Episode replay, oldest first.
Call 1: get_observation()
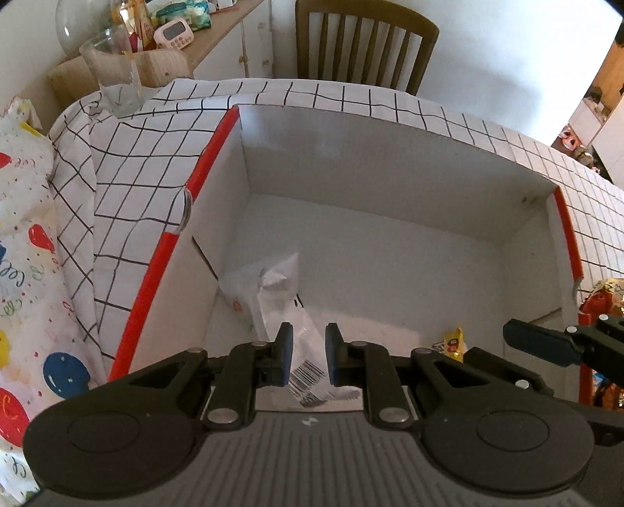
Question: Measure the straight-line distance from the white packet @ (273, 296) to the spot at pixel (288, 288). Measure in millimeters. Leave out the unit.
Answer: 13

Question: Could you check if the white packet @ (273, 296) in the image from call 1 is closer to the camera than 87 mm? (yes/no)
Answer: No.

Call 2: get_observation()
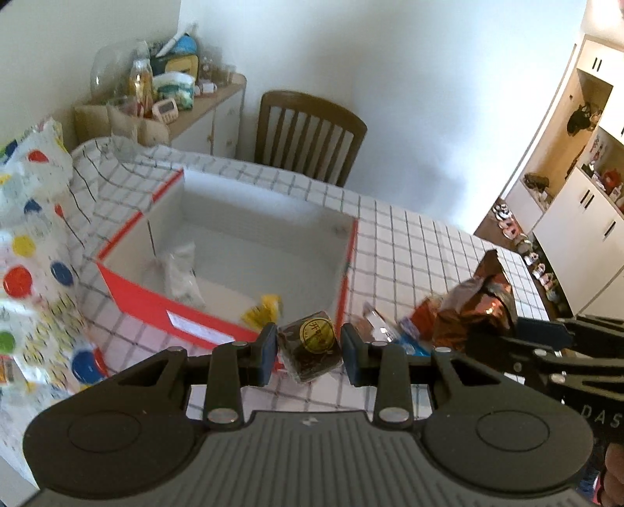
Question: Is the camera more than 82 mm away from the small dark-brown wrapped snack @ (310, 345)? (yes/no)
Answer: Yes.

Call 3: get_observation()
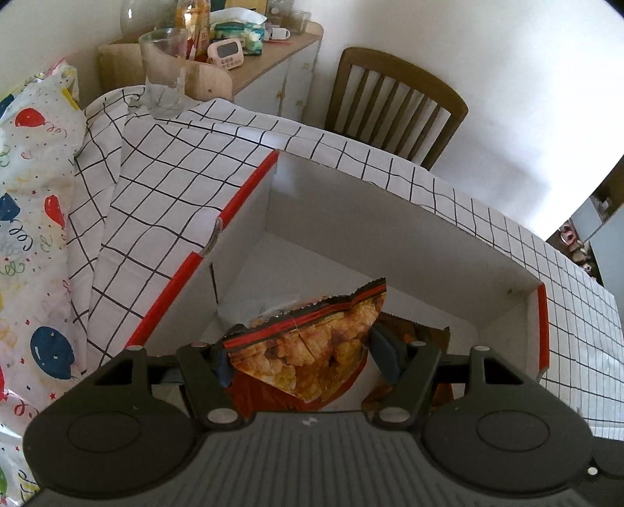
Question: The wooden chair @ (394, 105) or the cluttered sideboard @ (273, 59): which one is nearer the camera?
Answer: cluttered sideboard

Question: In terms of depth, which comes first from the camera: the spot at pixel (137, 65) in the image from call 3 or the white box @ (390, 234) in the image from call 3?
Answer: white box @ (390, 234) in the image from call 3

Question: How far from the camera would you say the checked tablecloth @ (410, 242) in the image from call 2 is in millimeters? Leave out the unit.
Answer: 569

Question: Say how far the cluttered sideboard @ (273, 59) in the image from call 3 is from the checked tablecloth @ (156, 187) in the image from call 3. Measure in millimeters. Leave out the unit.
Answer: 440

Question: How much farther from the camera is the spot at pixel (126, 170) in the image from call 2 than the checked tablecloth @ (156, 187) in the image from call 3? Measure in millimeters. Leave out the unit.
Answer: 207

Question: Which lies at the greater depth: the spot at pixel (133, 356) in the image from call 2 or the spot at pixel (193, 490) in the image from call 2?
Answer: spot at pixel (133, 356) in the image from call 2

